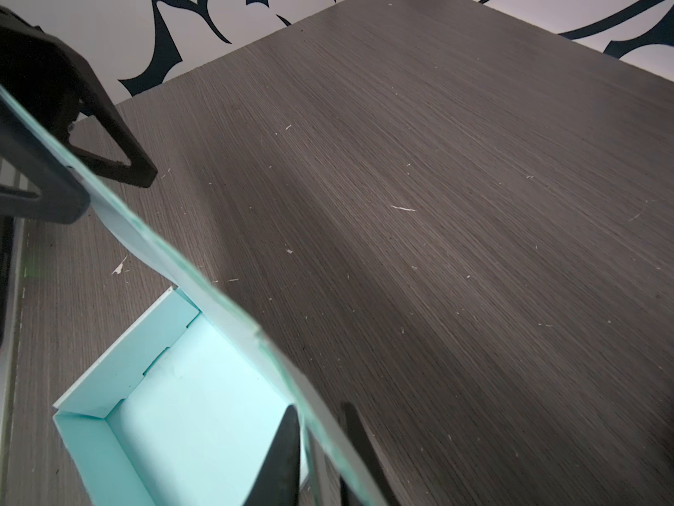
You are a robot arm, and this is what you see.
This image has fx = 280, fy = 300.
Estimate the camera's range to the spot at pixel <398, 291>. Approximately 23.7 centimeters.
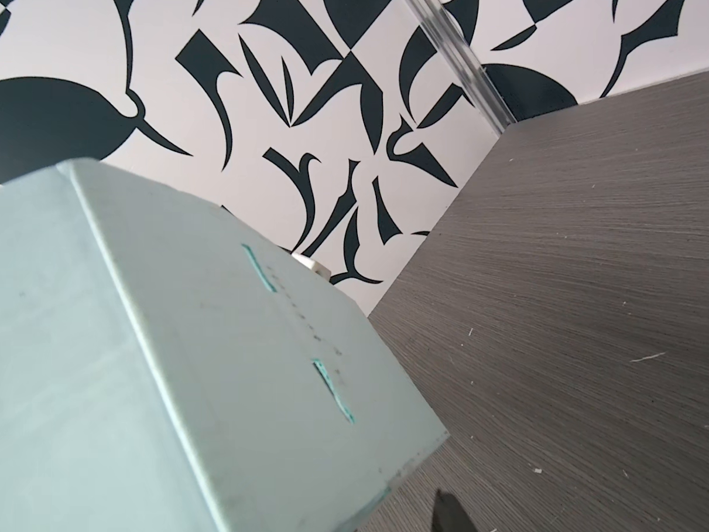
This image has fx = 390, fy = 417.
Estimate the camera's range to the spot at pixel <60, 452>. Approximately 6.5 centimeters.
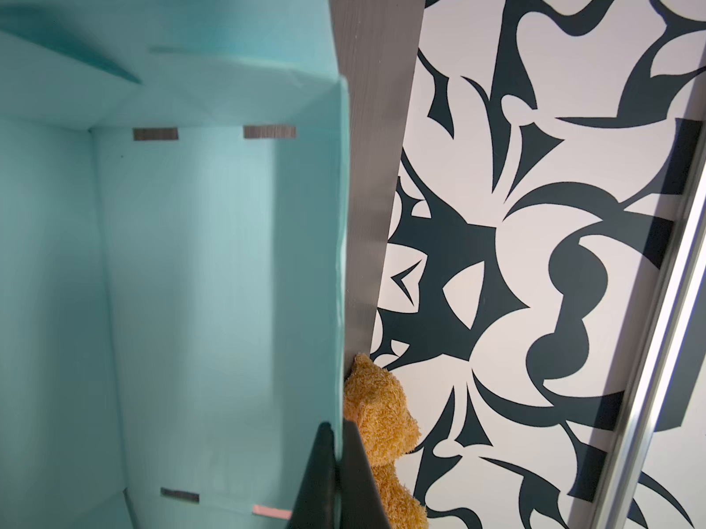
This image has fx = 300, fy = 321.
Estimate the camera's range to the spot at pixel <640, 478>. Approximately 47.5 centimeters.
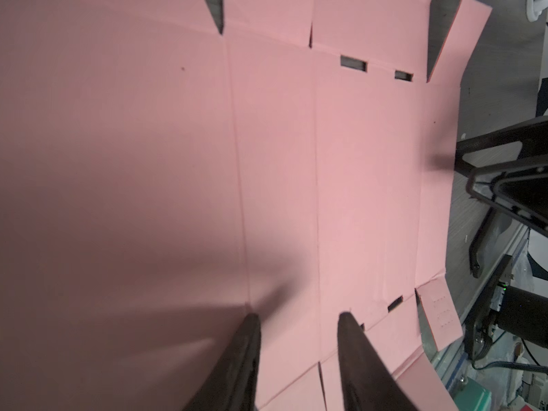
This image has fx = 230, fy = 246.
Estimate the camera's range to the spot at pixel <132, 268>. Approximately 7.4 centimeters.
